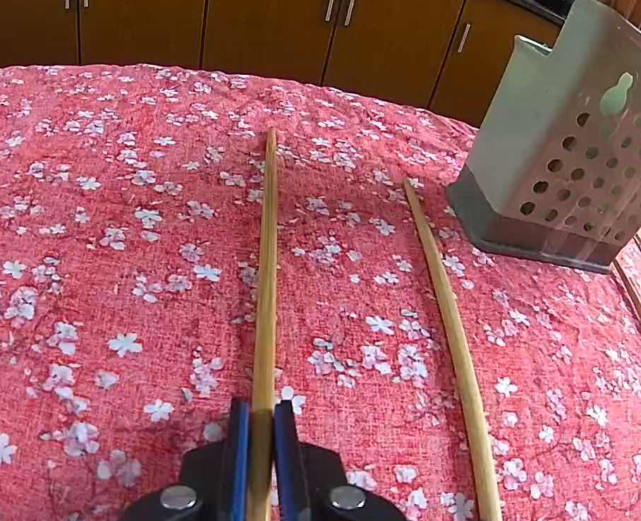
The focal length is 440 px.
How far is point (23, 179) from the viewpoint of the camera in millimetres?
171

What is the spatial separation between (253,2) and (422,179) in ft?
3.542

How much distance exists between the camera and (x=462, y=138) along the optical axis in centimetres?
31.5

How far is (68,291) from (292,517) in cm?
11.3

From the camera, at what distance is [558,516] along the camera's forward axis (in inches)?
4.76

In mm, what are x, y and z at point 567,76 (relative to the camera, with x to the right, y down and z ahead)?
(107, -80, 152)

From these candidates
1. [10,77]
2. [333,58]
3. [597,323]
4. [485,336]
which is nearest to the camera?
[485,336]

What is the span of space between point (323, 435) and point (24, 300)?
11.3 centimetres

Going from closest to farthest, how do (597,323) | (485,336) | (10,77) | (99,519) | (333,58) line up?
(99,519)
(485,336)
(597,323)
(10,77)
(333,58)

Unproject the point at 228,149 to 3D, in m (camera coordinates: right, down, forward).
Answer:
(-0.047, -0.060, 0.223)

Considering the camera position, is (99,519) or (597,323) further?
(597,323)

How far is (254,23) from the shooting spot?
110.5 cm

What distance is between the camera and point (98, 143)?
0.664 ft

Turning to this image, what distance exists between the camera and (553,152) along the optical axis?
7.00 inches

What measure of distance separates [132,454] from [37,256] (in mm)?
90

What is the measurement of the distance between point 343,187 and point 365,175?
0.021 m

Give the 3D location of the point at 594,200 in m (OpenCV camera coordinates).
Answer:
(0.151, -0.037, 0.202)

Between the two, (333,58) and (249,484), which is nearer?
(249,484)

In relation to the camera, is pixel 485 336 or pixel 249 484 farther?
pixel 485 336

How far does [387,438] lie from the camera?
0.129m

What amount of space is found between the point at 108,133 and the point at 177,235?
0.305 ft

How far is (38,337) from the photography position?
119 millimetres

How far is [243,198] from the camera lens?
0.196 meters
